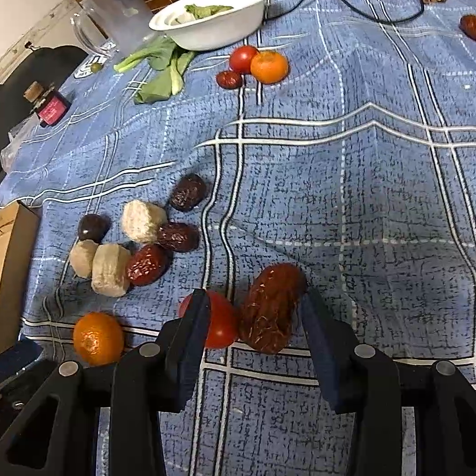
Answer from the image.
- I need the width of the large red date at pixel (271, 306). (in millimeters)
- 24 millimeters
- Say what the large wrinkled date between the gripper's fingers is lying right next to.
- A red tomato
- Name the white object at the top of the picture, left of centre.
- A white bowl
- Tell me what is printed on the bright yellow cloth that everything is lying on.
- The cloth is blue rather than yellow, with white and dark plaid lines and small dark writing-like marks.
